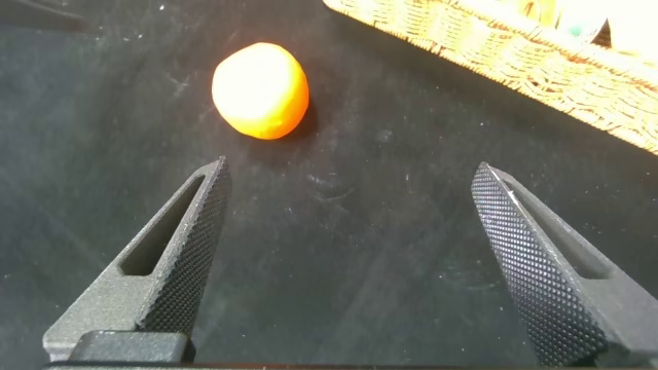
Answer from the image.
Need depth of the orange fruit near column 259, row 78 from the camera. [centimeters] No need to be exact.
25
Edge to edge, how wide is the orange fruit near column 259, row 78 (centimeters)? No need to be exact.
7
